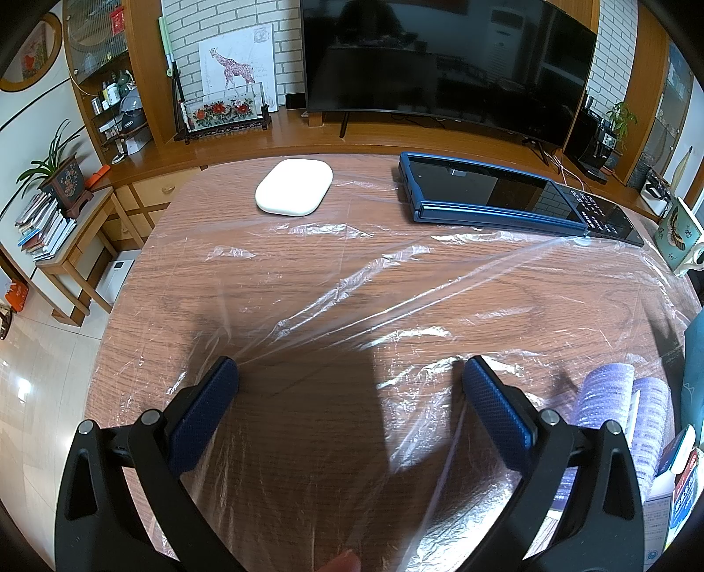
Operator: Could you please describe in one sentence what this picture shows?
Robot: A two-fingered gripper is held over a wood-grain table covered in clear plastic, with a white rounded case, a dark blue-edged device and other items on it, in a room with a television and a potted plant.
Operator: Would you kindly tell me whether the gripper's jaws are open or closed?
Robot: Open
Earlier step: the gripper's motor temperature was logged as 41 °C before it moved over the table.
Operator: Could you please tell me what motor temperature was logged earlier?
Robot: 41 °C
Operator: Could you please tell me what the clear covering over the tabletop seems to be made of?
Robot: Thin transparent plastic
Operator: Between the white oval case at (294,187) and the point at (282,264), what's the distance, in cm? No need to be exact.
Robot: My estimate is 6 cm.
